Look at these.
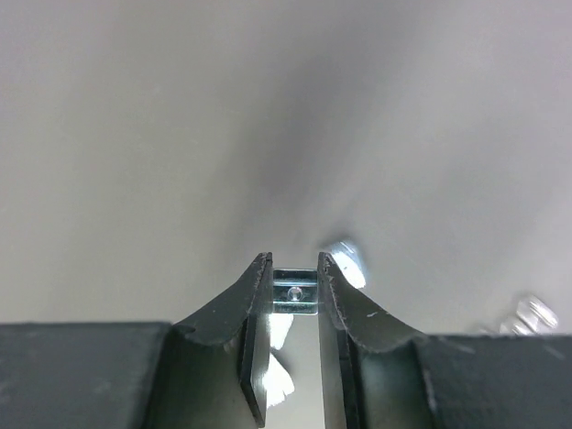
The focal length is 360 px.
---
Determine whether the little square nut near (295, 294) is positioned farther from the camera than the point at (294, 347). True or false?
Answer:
false
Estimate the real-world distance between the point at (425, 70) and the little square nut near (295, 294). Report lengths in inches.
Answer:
4.7
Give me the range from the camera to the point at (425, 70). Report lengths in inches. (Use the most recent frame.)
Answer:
6.5
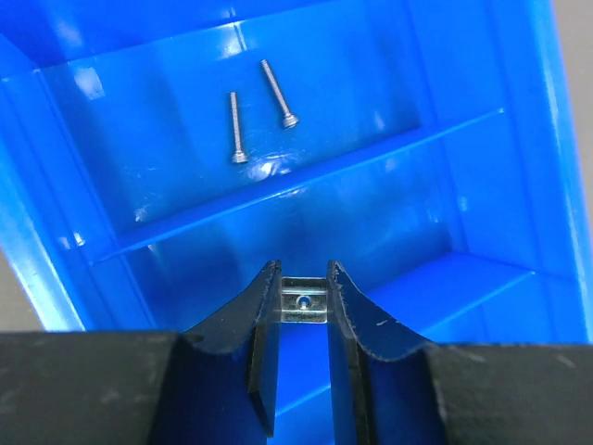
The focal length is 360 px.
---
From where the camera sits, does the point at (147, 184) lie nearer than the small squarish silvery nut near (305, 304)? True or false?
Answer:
false
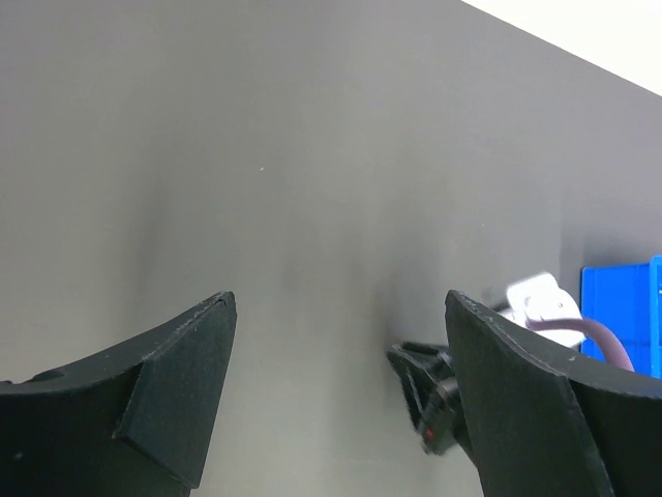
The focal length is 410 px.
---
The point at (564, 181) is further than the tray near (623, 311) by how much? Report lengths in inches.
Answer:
2.6
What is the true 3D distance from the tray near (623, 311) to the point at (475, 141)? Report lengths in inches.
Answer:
9.7
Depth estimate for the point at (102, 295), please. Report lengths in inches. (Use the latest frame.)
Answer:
12.3
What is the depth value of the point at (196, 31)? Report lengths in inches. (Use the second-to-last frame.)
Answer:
6.7
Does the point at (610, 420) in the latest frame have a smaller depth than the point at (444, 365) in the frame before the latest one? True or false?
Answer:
false
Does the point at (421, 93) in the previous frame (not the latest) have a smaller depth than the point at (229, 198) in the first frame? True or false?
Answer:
false
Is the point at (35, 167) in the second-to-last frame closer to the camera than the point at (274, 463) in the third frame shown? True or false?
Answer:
true
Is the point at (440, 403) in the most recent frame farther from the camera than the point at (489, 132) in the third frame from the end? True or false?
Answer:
true
